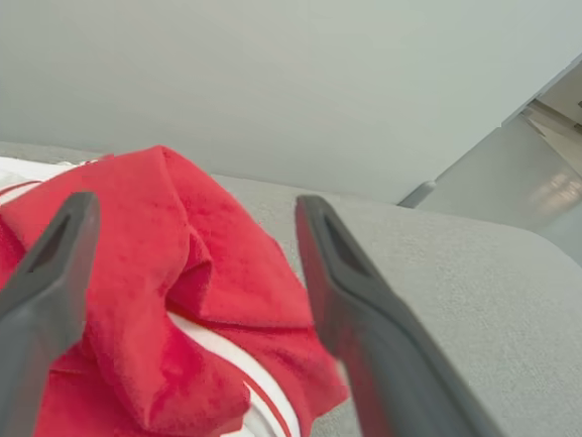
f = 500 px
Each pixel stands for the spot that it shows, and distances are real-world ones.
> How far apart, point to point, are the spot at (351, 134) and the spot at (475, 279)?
38.1 centimetres
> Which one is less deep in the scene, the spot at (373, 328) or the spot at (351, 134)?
the spot at (373, 328)
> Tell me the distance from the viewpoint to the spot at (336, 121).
85.9 centimetres
